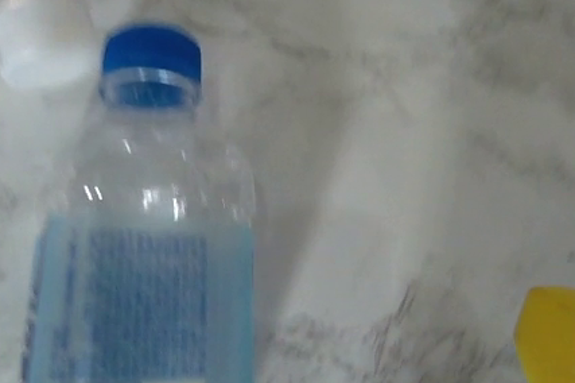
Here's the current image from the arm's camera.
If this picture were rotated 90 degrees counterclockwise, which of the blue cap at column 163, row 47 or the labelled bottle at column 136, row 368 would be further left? the blue cap
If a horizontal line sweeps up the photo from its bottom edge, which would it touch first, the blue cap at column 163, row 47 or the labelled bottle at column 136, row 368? the labelled bottle
